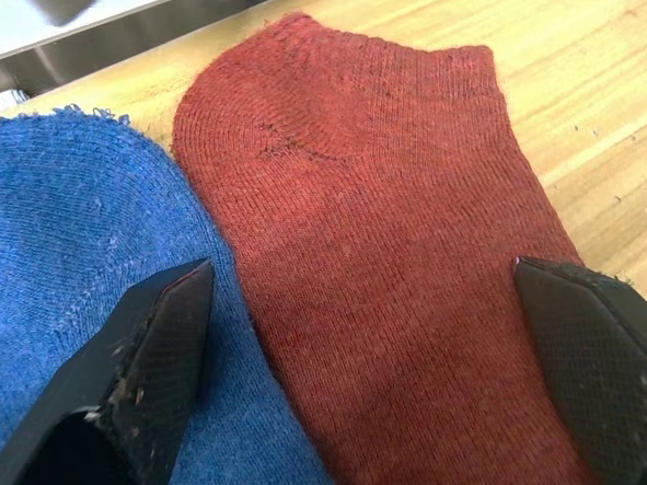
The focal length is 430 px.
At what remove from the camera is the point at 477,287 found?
100mm

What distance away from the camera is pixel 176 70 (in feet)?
0.41

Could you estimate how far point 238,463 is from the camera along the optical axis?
84 millimetres

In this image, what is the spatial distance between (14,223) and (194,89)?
0.180ft

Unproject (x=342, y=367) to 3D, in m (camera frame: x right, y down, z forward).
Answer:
(0.004, 0.027, 0.093)

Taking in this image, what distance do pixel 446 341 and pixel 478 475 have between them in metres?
0.03

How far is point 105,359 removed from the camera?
0.06 meters

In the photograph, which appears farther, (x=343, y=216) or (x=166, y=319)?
(x=343, y=216)

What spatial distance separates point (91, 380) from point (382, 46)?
0.11 meters

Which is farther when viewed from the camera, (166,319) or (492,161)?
(492,161)

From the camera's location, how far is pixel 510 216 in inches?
4.21

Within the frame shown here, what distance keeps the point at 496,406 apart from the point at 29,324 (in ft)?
0.34

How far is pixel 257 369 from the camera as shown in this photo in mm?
91

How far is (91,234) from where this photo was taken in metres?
0.10

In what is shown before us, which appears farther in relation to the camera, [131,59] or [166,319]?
[131,59]

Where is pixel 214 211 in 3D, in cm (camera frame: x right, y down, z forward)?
(-2.7, -0.8, 10.4)

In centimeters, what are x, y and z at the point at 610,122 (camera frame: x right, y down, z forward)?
(8.8, -3.7, 12.8)

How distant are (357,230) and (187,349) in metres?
0.05

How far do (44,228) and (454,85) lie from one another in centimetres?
11.4

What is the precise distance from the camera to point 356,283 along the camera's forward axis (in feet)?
0.32

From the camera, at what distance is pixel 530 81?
0.13 m
